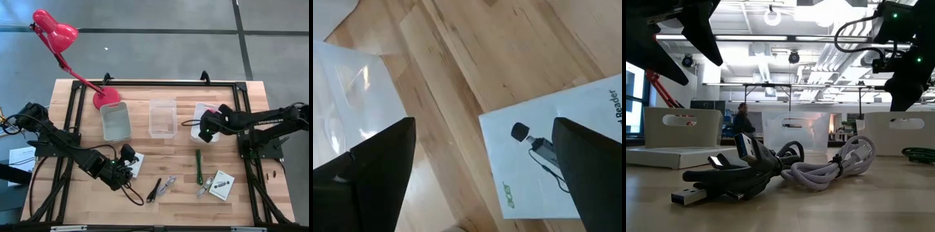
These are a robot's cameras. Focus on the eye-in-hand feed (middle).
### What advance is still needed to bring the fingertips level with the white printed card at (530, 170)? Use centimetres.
6.8cm

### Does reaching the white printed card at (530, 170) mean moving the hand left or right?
Right

